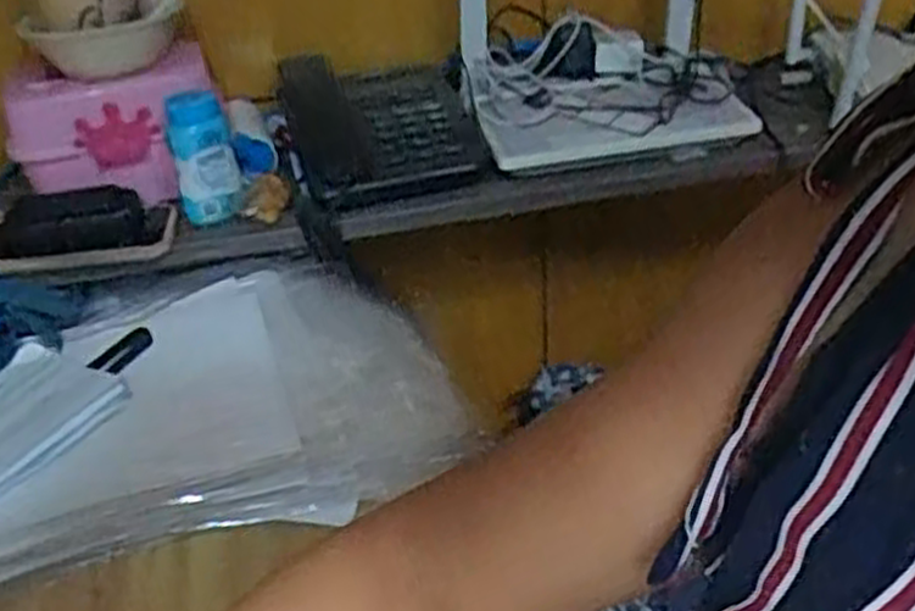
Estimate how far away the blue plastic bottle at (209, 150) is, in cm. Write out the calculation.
Edges: (190, 90), (221, 223)
Real span ≈ 10.8 cm
Span in the image = √((221 − 190)² + (223 − 90)²) = 137 px
Focal length ≈ 970 px
Distance from the camera = focal length × real span ÷ span in the image = 970 × 10.8 ÷ 137 = 76.5 cm
